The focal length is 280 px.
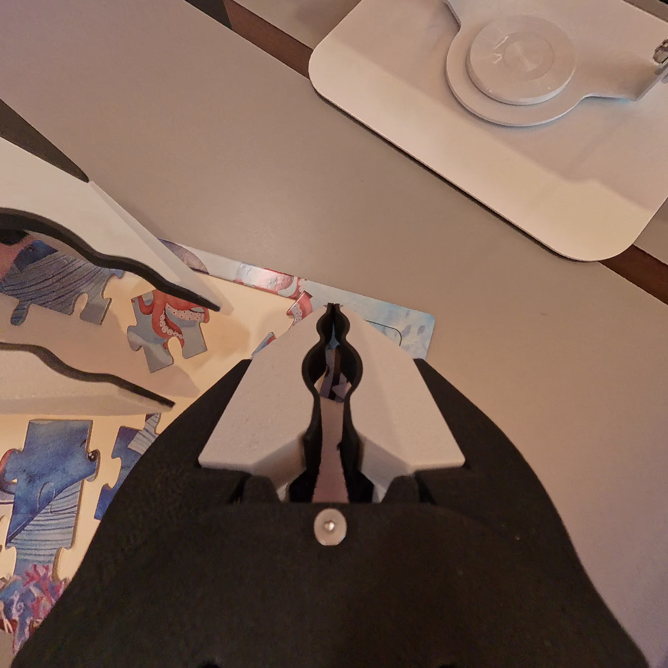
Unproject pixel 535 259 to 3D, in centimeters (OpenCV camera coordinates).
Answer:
(11.4, -4.2, 15.8)

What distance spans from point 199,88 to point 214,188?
0.078 meters

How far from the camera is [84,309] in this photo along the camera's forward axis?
0.168m

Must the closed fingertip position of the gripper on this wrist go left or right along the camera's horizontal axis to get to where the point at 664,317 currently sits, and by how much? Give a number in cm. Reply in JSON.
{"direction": "right", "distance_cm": 17.5}

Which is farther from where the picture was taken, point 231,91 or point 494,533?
point 231,91

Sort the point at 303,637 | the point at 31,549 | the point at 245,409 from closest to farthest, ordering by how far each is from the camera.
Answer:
the point at 303,637 < the point at 245,409 < the point at 31,549

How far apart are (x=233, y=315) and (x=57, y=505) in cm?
13.6

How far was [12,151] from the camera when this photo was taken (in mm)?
89

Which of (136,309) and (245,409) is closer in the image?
(245,409)

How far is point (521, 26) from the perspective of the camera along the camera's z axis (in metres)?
0.171

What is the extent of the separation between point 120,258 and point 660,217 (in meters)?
0.272

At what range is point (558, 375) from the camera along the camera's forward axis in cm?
14.7

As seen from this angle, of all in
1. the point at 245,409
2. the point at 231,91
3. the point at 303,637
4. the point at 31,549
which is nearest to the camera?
the point at 303,637

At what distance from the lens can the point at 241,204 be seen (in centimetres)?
17.5

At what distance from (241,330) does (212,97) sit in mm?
162

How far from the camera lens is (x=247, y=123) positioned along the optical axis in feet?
0.604

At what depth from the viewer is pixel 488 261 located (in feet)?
0.523

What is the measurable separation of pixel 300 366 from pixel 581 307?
16.0 cm

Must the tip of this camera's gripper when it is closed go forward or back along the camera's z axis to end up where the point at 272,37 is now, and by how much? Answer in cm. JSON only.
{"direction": "forward", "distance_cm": 4.3}

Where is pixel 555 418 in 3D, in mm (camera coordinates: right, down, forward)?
(113, 43, 144)

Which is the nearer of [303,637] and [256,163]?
[303,637]

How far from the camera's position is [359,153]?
176 mm

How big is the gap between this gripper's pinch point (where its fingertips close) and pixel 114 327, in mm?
131

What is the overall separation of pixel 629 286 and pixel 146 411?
0.247 m

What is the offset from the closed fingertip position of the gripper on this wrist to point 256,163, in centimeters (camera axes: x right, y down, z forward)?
(-5.0, -9.4, 2.6)

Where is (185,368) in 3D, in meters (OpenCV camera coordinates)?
(-0.084, 0.019, 0.159)

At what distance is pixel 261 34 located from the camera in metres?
0.196
